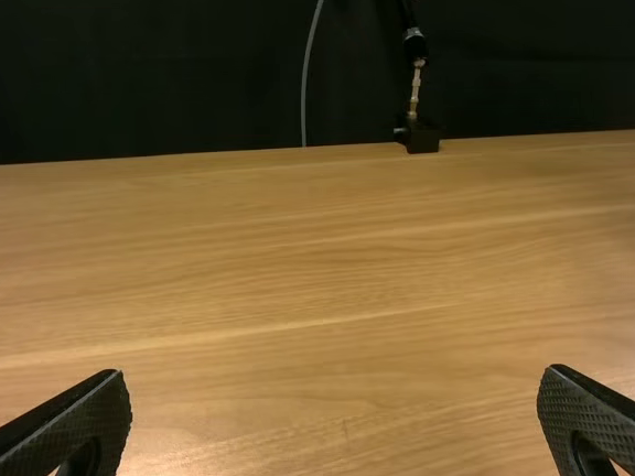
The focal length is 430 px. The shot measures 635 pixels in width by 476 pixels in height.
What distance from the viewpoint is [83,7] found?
543mm

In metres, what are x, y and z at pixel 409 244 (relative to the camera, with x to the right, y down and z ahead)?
(0.087, 0.006, 0.406)

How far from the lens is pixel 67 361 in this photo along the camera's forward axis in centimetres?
28.3

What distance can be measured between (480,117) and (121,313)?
0.65 m

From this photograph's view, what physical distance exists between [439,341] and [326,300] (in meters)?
0.09

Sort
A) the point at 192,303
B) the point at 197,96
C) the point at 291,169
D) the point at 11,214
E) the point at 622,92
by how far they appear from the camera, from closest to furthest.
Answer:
the point at 192,303, the point at 11,214, the point at 291,169, the point at 197,96, the point at 622,92

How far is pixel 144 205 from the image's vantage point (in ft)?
1.51

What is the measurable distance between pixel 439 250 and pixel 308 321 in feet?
0.50

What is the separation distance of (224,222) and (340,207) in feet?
0.40

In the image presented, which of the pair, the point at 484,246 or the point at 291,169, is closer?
the point at 484,246

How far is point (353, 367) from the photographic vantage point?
282 mm

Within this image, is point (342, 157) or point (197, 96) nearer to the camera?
point (342, 157)

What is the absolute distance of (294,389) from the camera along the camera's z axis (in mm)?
266

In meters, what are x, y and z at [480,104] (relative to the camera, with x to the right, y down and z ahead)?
(0.278, -0.229, 0.728)

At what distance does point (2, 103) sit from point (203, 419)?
22.13 inches

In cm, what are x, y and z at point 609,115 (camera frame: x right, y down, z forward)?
(53.9, -22.8, 77.8)

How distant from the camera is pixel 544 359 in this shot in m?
0.29

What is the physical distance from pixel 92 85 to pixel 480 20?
22.83 inches

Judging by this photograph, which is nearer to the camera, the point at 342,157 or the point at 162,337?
the point at 162,337

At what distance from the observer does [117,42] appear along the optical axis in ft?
1.87

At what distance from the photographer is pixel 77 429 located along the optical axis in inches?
2.60

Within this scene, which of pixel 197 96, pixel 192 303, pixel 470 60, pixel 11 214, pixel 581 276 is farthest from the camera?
pixel 470 60

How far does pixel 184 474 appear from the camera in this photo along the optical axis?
0.728 feet
